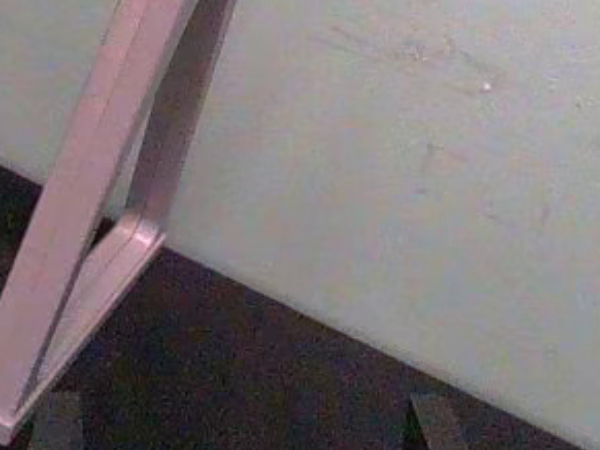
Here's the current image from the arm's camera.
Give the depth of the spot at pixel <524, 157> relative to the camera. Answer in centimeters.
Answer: 40.5 cm
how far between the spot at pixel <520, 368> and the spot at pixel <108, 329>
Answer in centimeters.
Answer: 22.0 cm
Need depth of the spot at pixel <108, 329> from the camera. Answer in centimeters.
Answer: 37.0 cm
